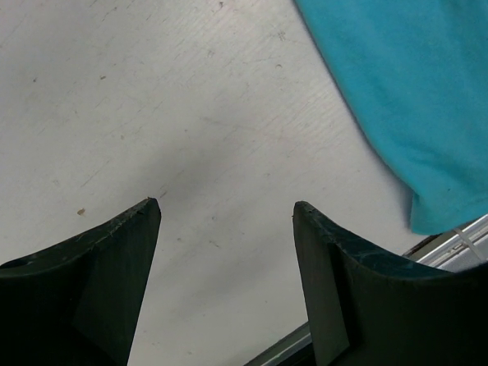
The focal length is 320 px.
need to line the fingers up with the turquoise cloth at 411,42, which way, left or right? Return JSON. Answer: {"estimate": "right"}
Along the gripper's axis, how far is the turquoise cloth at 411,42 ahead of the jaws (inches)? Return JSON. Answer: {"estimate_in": 4.8}
